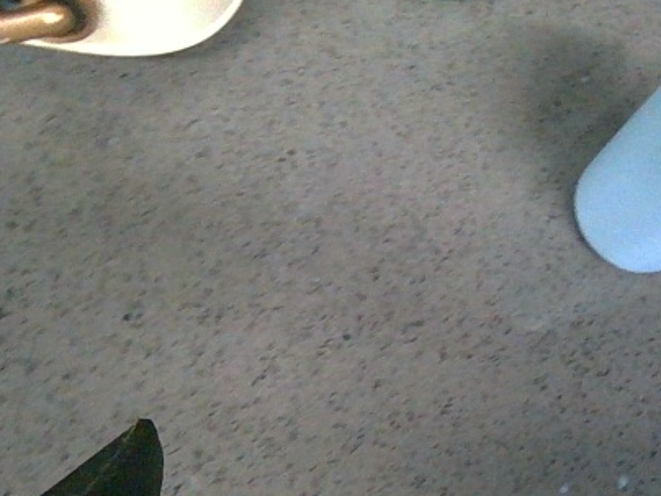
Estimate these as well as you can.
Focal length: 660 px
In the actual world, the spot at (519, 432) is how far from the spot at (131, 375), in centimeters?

about 15 centimeters

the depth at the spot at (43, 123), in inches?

about 10 inches

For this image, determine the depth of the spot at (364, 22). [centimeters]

about 30 centimeters

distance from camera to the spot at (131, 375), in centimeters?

about 23 centimeters

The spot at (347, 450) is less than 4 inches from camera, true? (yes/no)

no

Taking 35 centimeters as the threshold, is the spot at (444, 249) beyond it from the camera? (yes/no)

no

